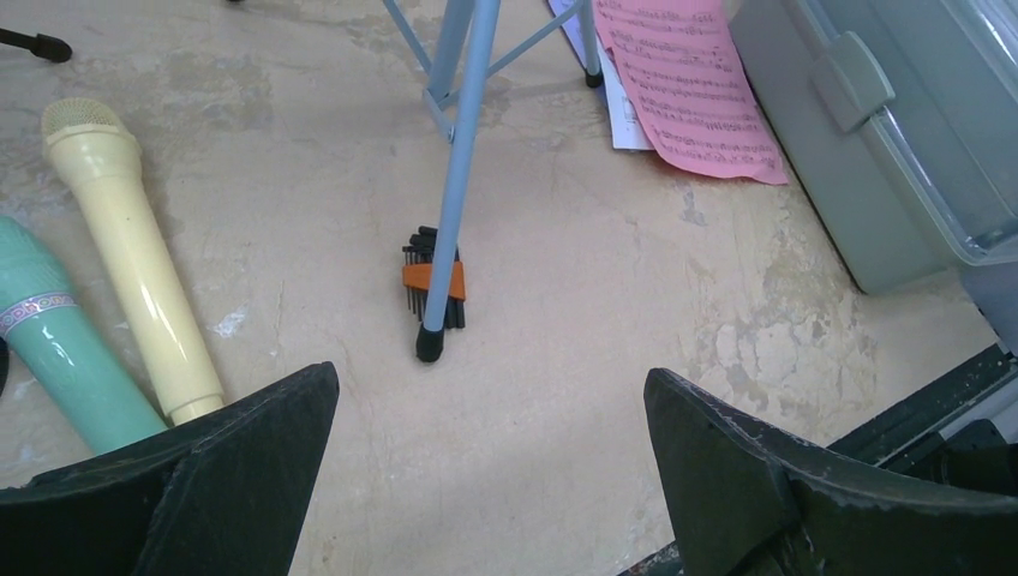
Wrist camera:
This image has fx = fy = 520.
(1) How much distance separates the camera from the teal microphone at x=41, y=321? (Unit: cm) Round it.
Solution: About 27 cm.
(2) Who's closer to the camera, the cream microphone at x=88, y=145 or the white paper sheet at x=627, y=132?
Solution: Looks like the cream microphone.
